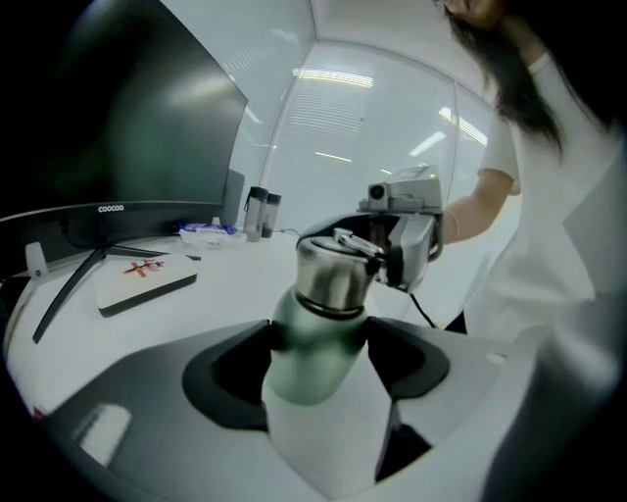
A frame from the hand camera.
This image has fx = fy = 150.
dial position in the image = can't see any dial
the lid at pixel (332, 270) distance from lens (mm) = 84
